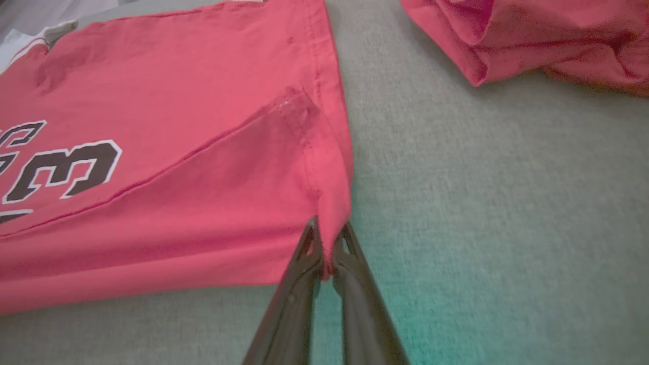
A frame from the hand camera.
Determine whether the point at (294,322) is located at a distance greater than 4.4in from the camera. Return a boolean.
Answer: false
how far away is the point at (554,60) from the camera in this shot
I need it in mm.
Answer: Around 132mm.
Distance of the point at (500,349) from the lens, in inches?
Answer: 3.9in from the camera.
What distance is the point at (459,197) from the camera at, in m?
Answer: Close to 0.124m.
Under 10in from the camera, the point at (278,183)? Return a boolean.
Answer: true
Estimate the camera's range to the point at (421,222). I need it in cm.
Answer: 12.1cm or so.
